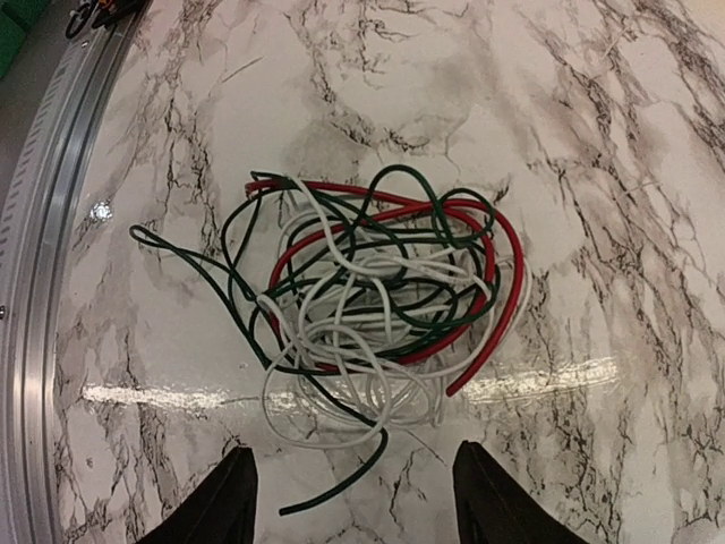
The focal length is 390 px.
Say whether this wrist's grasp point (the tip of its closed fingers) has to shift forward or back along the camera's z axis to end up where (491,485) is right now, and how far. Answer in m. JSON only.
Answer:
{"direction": "back", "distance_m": 0.023}

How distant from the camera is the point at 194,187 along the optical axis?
7.42 inches

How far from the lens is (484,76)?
6.75 inches

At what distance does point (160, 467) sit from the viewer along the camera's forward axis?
0.15m

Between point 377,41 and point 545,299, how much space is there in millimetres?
161

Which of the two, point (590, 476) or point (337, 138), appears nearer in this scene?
point (590, 476)

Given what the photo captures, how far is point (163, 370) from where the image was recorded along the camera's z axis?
162 millimetres

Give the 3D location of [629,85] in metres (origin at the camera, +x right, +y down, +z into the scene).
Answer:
(0.144, -0.096, 0.153)

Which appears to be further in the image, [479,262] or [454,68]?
[454,68]

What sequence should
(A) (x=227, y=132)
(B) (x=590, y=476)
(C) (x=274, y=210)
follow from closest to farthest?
(B) (x=590, y=476)
(C) (x=274, y=210)
(A) (x=227, y=132)

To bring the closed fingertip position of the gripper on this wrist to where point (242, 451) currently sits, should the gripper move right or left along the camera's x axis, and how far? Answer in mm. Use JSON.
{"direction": "left", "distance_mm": 29}

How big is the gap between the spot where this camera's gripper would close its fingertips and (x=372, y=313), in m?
0.06

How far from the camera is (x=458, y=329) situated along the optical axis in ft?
0.43

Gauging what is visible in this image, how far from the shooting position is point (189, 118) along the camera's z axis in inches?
8.14

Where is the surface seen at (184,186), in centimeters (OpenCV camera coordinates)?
(-8.9, -4.4, 19.1)

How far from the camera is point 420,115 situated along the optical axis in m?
0.17

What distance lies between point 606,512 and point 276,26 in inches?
12.16

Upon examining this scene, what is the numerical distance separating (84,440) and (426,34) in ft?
0.95

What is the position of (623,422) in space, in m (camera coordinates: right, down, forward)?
(0.102, 0.058, 0.115)

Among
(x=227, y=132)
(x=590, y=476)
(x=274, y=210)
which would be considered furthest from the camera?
(x=227, y=132)

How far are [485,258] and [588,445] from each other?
0.08 metres

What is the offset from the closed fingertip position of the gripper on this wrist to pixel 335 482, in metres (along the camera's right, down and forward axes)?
(-0.008, 0.029, 0.039)

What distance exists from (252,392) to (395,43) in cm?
19.0

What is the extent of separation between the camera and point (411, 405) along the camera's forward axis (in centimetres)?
13.6

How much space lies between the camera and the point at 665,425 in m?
0.11

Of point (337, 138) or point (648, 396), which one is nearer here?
point (648, 396)

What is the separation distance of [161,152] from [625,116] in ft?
0.83
